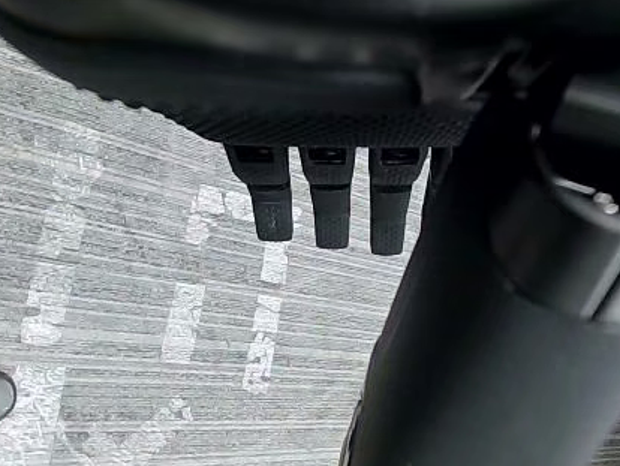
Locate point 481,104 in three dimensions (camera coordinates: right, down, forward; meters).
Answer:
(0.021, -0.016, 0.054)

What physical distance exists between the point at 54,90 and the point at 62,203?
141mm

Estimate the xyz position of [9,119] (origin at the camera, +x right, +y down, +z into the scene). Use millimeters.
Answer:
(-351, -132, 588)

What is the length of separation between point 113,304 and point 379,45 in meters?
0.61

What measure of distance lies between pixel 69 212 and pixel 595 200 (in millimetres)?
641

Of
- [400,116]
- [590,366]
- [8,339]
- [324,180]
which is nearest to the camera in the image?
[590,366]

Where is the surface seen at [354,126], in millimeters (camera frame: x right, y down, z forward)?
(7, -17, 74)

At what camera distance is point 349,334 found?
2.422 ft

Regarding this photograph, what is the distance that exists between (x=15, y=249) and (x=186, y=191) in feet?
0.69

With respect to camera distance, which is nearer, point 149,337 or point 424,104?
point 424,104

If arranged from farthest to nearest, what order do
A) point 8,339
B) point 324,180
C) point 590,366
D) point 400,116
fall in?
point 8,339
point 324,180
point 400,116
point 590,366

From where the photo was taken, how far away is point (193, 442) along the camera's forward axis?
606mm

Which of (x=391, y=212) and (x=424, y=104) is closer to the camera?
(x=424, y=104)

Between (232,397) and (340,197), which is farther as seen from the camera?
(232,397)

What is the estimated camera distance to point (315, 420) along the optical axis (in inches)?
26.94

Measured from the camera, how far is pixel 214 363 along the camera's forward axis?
0.64 m

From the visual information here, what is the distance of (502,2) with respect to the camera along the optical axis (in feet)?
0.14

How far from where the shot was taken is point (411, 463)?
58 millimetres

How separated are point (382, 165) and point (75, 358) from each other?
22.22 inches

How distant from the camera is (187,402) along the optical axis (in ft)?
2.01

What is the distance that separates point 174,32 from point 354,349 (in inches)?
28.52

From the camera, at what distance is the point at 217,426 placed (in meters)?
0.62

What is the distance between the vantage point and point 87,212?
0.60 m
